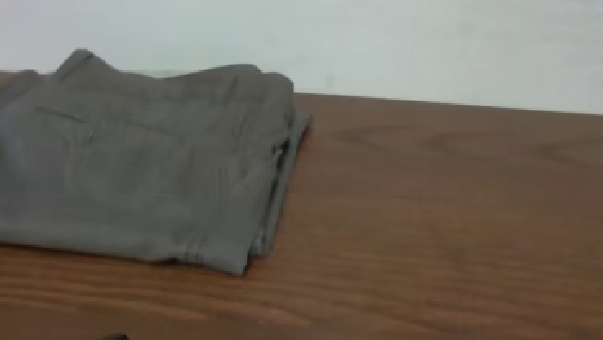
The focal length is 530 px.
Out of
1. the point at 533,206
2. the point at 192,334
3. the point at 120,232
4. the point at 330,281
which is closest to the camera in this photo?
the point at 192,334

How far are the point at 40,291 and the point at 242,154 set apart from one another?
166mm

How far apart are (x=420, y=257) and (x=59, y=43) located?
0.476m

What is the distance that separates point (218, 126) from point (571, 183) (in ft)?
1.048

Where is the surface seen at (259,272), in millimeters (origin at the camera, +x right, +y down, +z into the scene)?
(-27, 68, 364)

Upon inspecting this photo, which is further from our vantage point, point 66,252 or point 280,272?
point 66,252

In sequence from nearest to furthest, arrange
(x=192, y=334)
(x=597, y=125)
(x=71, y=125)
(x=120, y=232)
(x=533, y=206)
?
1. (x=192, y=334)
2. (x=120, y=232)
3. (x=533, y=206)
4. (x=71, y=125)
5. (x=597, y=125)

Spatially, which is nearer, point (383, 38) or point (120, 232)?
point (120, 232)

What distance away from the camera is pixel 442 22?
1.791 ft

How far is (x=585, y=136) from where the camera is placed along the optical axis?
528mm

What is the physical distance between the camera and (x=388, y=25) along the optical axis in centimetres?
55.8

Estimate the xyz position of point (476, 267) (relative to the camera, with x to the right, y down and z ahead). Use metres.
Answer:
(0.124, 0.069, 0.360)

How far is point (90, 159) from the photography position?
0.443 meters

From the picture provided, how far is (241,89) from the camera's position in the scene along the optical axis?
0.528 metres

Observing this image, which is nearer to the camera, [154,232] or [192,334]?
[192,334]

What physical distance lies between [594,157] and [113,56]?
526 millimetres

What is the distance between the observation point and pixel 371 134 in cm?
53.5

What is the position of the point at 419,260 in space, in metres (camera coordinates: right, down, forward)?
(0.084, 0.064, 0.368)

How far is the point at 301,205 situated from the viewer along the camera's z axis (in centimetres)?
43.2

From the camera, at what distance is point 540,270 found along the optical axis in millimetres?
354

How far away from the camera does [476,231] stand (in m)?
0.395

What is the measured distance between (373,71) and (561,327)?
357 mm

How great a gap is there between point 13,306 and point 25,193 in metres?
0.094
